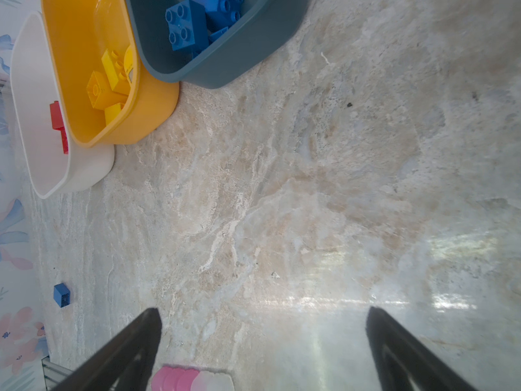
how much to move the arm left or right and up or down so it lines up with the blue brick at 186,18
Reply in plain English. About 6.7 cm left and 13.2 cm up.
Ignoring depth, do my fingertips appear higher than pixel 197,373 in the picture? Yes.
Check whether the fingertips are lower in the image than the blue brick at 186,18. Yes.
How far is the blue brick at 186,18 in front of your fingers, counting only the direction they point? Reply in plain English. Estimated 18.3 cm.
